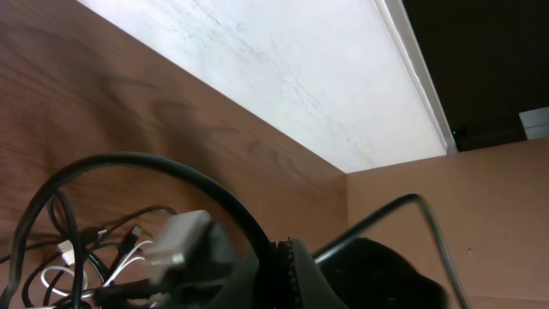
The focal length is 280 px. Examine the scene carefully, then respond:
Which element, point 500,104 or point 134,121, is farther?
point 500,104

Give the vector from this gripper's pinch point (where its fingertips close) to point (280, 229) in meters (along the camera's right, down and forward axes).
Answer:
(0.010, 0.150, 0.593)

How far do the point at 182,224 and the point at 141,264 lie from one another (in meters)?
0.303

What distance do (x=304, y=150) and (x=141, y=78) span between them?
51.9 cm

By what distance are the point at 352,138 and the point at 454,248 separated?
0.441m

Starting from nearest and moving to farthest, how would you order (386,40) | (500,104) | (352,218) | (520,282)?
(386,40)
(520,282)
(500,104)
(352,218)

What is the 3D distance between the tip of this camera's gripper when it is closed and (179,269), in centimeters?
6.6

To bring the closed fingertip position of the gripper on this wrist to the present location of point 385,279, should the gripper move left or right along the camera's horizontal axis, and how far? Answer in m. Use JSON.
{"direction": "right", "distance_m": 0.062}

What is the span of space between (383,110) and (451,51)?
377mm

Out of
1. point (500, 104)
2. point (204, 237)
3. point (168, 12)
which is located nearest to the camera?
point (204, 237)

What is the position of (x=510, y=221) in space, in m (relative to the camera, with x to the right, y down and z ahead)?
(0.636, 0.179, 0.748)

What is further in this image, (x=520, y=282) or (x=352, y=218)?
(x=352, y=218)

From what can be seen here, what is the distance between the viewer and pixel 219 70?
1.781ft

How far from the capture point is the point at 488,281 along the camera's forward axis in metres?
0.739

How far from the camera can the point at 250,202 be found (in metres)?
0.619

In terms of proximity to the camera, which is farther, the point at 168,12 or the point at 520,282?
the point at 520,282

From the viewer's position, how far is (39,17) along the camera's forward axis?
36.0cm

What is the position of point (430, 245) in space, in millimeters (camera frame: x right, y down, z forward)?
(473, 277, 851)

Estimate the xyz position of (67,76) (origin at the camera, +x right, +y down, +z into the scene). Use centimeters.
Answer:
(-28.3, -10.6, 37.3)

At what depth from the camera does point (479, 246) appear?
773 mm

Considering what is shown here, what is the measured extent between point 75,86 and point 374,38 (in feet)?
1.488

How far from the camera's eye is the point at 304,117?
2.309ft

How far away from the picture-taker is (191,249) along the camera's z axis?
14.4 cm

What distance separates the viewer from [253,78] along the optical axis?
1.848ft

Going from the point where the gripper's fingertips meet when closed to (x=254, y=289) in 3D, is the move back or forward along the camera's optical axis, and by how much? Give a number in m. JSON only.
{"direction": "back", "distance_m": 0.029}

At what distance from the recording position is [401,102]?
631 millimetres

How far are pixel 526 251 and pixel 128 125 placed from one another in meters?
0.964
